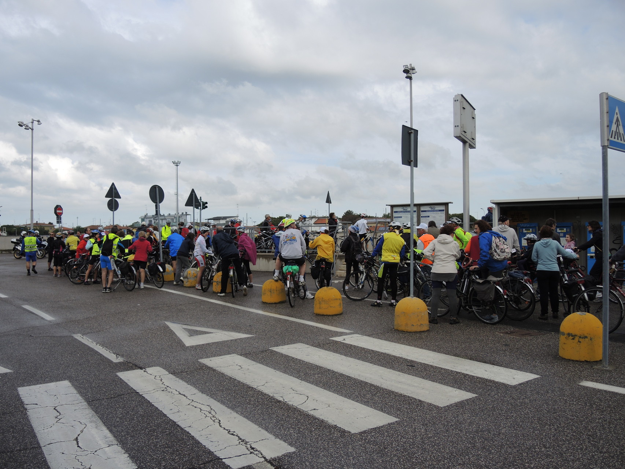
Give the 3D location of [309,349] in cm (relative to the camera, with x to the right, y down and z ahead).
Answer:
(-4, 161, 690)

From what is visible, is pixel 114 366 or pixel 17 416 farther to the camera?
pixel 114 366

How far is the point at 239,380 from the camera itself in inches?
218

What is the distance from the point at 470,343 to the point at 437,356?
101cm

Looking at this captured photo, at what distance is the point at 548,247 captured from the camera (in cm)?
884

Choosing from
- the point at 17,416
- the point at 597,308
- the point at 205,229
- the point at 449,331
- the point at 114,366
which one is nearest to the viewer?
the point at 17,416

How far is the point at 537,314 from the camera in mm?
9586

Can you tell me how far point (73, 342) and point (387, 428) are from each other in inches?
223

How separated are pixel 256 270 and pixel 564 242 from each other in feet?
36.3

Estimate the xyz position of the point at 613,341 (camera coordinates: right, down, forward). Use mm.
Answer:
(4402, 1567, 7227)

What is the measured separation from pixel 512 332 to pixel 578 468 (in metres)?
4.76

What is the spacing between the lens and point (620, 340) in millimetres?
7293

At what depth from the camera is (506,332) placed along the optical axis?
26.1 ft

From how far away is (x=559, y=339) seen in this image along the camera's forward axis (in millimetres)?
7121

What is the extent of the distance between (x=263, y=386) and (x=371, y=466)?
6.77ft

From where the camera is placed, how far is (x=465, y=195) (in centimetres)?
1146

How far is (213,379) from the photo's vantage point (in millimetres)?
5586

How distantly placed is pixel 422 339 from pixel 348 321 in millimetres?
1857

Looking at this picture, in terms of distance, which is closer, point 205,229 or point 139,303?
point 139,303

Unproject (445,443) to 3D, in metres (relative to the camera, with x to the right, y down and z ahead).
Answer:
(1.03, 1.61, 3.81)

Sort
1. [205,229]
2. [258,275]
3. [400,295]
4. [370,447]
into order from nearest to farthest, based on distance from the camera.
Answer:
[370,447]
[400,295]
[205,229]
[258,275]

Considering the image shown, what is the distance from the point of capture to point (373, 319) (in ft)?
30.1

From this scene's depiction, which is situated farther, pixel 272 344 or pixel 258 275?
pixel 258 275
